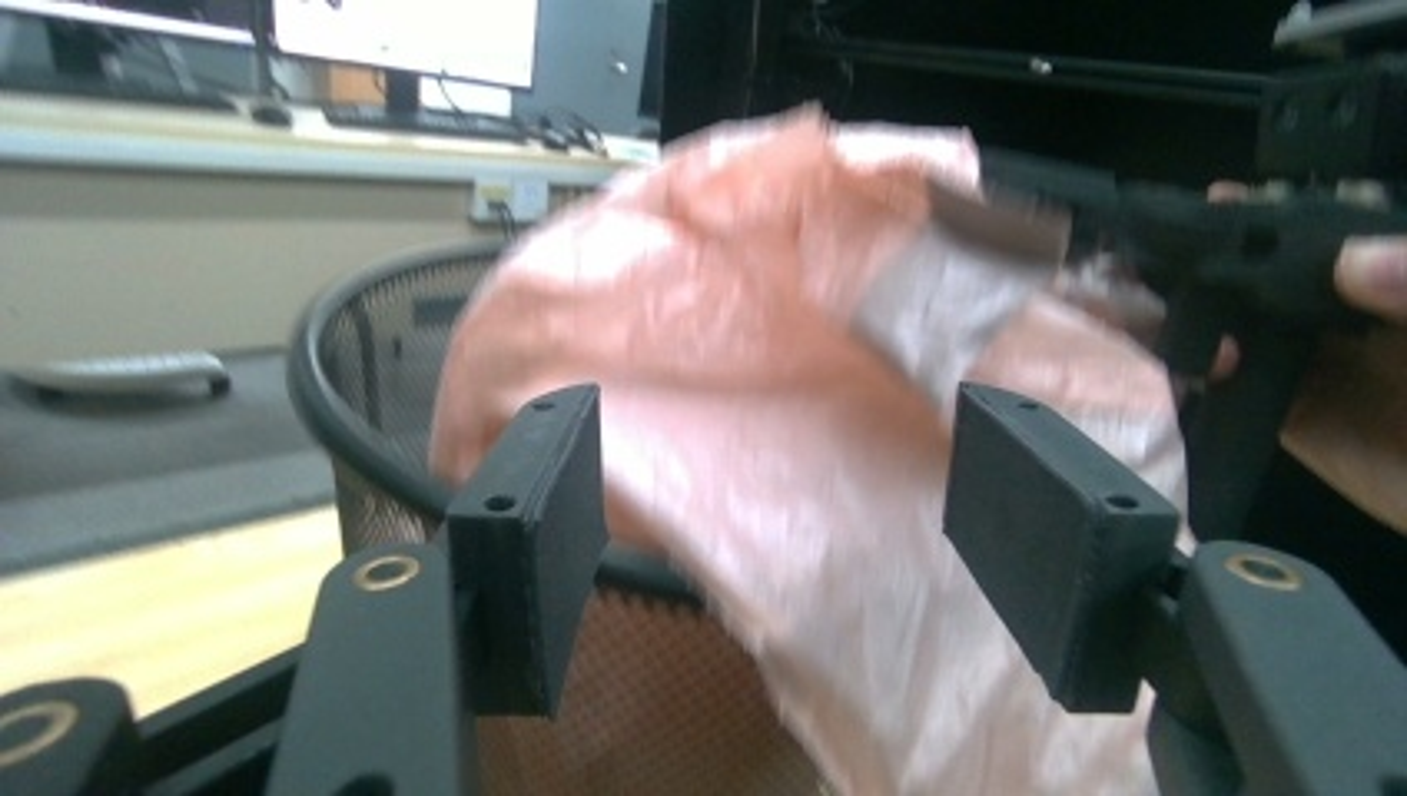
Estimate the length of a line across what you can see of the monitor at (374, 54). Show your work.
True size ≈ 54.9 cm
Opposite edges: (290, 54), (532, 54)
Size in pixels = 532 - 290 = 242 px
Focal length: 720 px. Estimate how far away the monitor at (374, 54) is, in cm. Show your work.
Depth = focal length * true size / size in pixels = 720 * 54.9 / 242 = 163.3 cm
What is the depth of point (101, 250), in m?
1.219
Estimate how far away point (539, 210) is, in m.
1.649
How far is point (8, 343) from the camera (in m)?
1.206
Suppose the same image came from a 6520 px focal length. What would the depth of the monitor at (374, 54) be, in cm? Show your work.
Depth = focal length * true size / size in pixels = 6520 * 54.9 / 242 = 1479.1 cm
